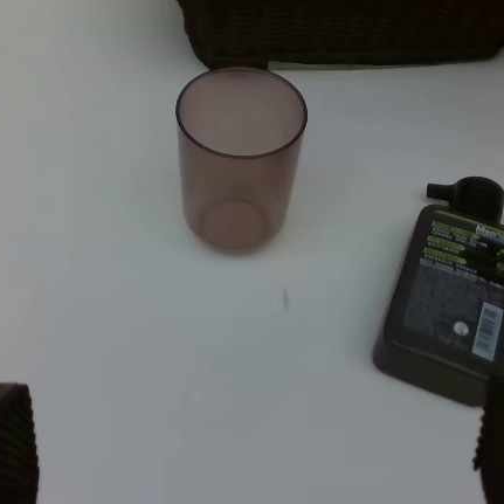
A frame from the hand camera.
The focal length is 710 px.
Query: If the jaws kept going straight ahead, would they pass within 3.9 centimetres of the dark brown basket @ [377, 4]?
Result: No.
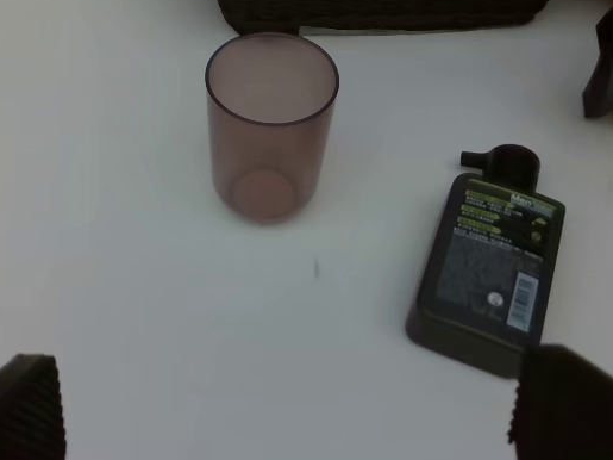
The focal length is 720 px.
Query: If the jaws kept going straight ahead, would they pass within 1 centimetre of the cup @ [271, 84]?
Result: No.
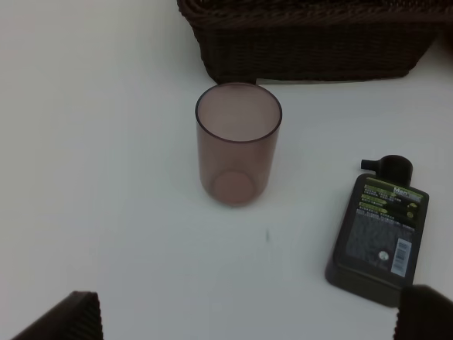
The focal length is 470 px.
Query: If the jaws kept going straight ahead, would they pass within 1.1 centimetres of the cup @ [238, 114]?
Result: No.
